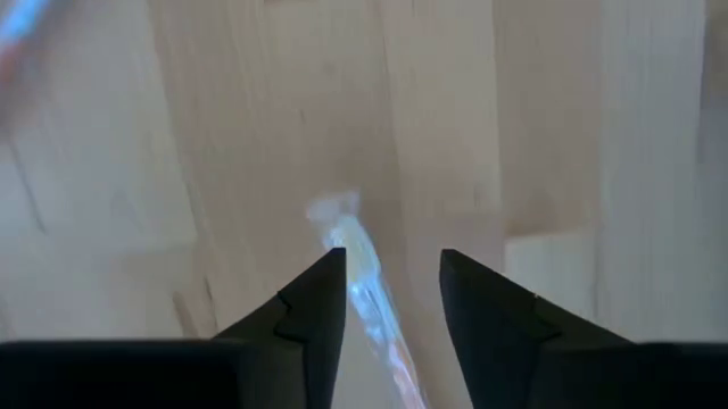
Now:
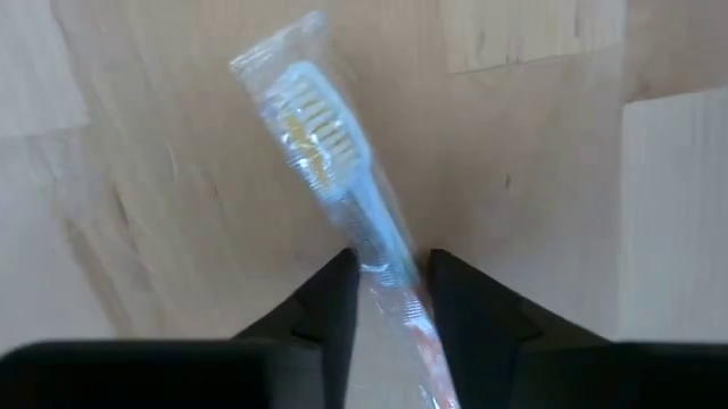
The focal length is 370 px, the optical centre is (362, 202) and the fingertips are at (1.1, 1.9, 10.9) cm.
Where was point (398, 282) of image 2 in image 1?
[386, 337]
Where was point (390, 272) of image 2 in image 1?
[382, 331]
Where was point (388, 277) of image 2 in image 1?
[379, 335]
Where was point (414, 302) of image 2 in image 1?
[395, 350]
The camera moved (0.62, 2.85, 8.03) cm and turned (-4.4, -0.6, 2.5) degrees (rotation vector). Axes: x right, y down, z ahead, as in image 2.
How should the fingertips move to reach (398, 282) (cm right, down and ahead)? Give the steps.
Same point in image 1: (386, 337)
Lens distortion: small
Without the rotation = (386, 337) rotated by (4.4, 0.6, -2.5) degrees = (394, 305)
Shift in y = 305 − 282 = 23 px
Pixels from centre = 305 − 202 = 103 px
Depth = (focal length × move down − pixels from centre × move ahead) ÷ shift = (370 × 2.85 − 103 × 8.03) ÷ 23 = (1054.5 − 827.09) ÷ 23 = 227.41 ÷ 23 = 9.9 cm
Right of the camera = (x − centre x) × depth ÷ focal length = (398 − 362) × 9.9 ÷ 370 = 1.0 cm
Down from the camera = (y − centre y) × depth ÷ focal length = (282 − 202) × 9.9 ÷ 370 = 2.1 cm
From the fingertips = (right, down, depth) − fingertips = (1.0, 2.1, 9.9) − (1.1, 1.9, 10.9) = (-0.1, 0.2, -1.0) cm
Would closing now pinch that exact spot? yes
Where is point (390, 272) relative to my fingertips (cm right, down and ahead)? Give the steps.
Same point in image 1: (382, 331)
Lens distortion: small
Without the rotation = (382, 331) rotated by (4.4, 0.6, -2.5) degrees = (390, 299)
Shift in y = 299 − 272 = 27 px
Pixels from centre = 299 − 202 = 97 px
Depth = (focal length × move down − pixels from centre × move ahead) ÷ shift = (370 × 2.85 − 97 × 8.03) ÷ 27 = (1054.5 − 778.91) ÷ 27 = 275.59 ÷ 27 = 10.2 cm
Right of the camera = (x − centre x) × depth ÷ focal length = (390 − 362) × 10.2 ÷ 370 = 0.8 cm
Down from the camera = (y − centre y) × depth ÷ focal length = (272 − 202) × 10.2 ÷ 370 = 1.9 cm
From the fingertips = (right, down, depth) − fingertips = (0.8, 1.9, 10.2) − (1.1, 1.9, 10.9) = (-0.3, 0.0, -0.7) cm
Would closing now pinch that exact spot? yes
